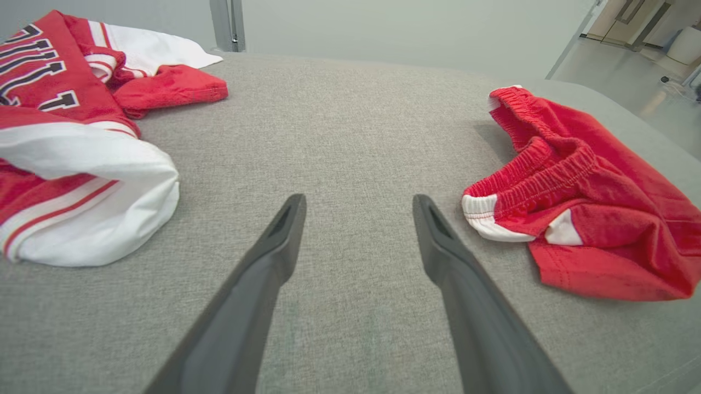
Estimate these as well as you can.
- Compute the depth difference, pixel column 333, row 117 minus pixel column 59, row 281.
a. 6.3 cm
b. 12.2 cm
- b. 12.2 cm
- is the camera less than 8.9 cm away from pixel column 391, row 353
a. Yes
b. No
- b. No
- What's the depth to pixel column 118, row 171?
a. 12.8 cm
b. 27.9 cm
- a. 12.8 cm
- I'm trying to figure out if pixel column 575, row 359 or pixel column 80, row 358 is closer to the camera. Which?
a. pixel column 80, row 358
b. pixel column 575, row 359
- a. pixel column 80, row 358
